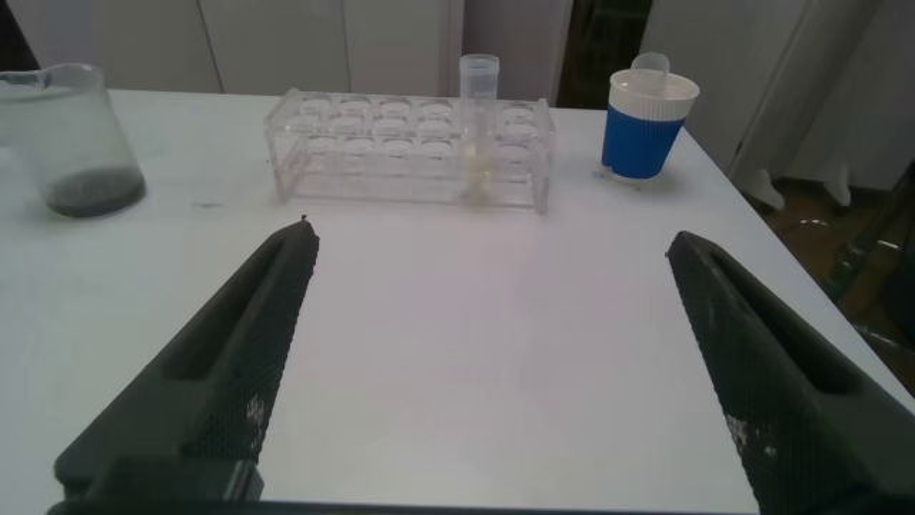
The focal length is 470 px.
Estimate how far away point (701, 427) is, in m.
0.258
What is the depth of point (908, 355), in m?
1.178
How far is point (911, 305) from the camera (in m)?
1.266
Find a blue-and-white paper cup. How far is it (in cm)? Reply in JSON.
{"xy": [652, 95], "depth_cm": 40.7}
